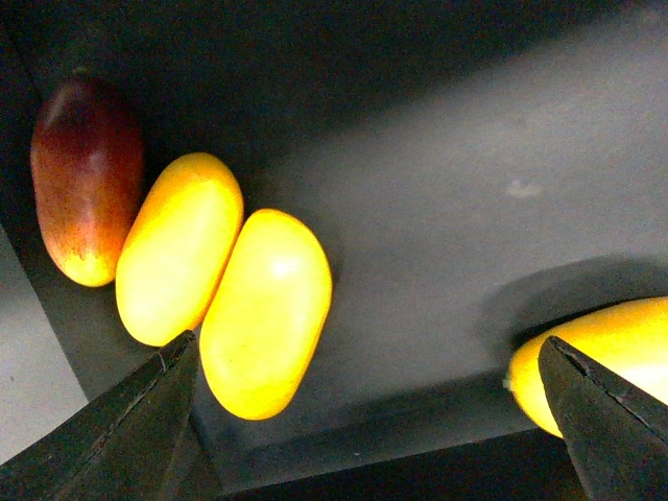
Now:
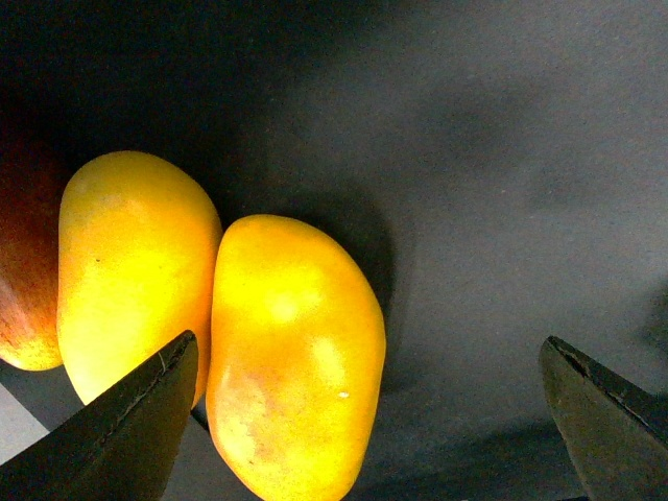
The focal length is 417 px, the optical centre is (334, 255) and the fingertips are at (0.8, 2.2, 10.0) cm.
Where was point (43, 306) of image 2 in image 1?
[110, 237]
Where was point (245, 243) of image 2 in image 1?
[264, 224]
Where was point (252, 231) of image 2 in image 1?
[270, 217]
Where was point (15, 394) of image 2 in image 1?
[41, 295]
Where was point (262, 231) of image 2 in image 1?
[276, 218]
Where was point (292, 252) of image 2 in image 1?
[289, 236]
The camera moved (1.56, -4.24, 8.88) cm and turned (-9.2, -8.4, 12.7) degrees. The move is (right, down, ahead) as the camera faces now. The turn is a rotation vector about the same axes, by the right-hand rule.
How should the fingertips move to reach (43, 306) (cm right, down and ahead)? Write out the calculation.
Match in image 1: (110, 237)
Lens distortion: small
Corrected for the turn = (110, 237) rotated by (9.2, 8.4, -12.7) degrees = (176, 214)
Parallax in x = 176 − 43 = 133 px
Pixels from centre = 176 − 334 = -158 px
Depth = (focal length × move right − pixels from centre × move ahead) ÷ parallax = (417 × 1.56 − (-158) × 8.88) ÷ 133 = (650.52 − (-1403.04)) ÷ 133 = 2053.56 ÷ 133 = 15.4 cm
Right of the camera ≈ -10.9 cm
Down from the camera ≈ 1.9 cm
From the fingertips = (right, down, depth) − fingertips = (-10.9, 1.9, 15.4) − (0.8, 2.2, 10.0) = (-11.7, -0.3, 5.4) cm
Between the fingers? no
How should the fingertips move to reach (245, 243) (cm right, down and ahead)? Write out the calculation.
Match in image 1: (264, 224)
Lens distortion: small
Corrected for the turn = (264, 224) rotated by (9.2, 8.4, -12.7) degrees = (312, 166)
Parallax in y = 166 − 243 = -77 px
Pixels from centre = 166 − 255 = -89 px
Depth = (focal length × move down − pixels from centre × move ahead) ÷ parallax = (417 × (-4.24) − (-89) × 8.88) ÷ (-77) = (-1768.08 − (-790.32)) ÷ (-77) = -977.76 ÷ (-77) = 12.7 cm
Right of the camera = (x − centre x) × depth ÷ focal length = (245 − 334) × 12.7 ÷ 417 = -2.7 cm
Down from the camera = (y − centre y) × depth ÷ focal length = (243 − 255) × 12.7 ÷ 417 = -0.4 cm
From the fingertips = (right, down, depth) − fingertips = (-2.7, -0.4, 12.7) − (0.8, 2.2, 10.0) = (-3.5, -2.6, 2.7) cm
Between the fingers? no
